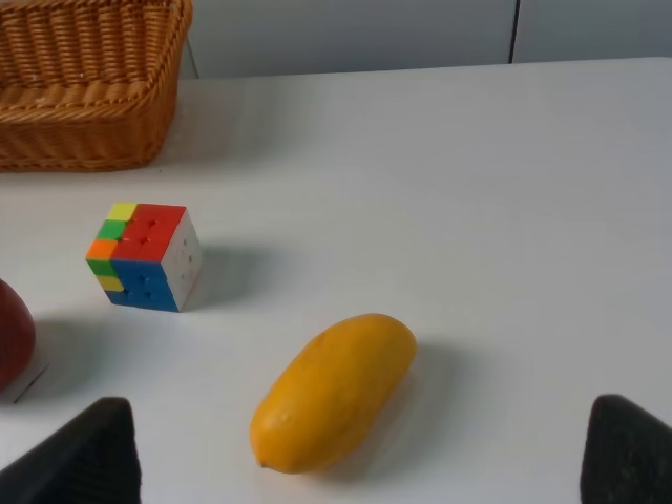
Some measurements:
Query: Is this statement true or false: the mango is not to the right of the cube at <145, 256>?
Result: false
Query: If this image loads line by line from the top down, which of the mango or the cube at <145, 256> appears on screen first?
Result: the cube
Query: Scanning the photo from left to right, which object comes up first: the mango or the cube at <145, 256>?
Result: the cube
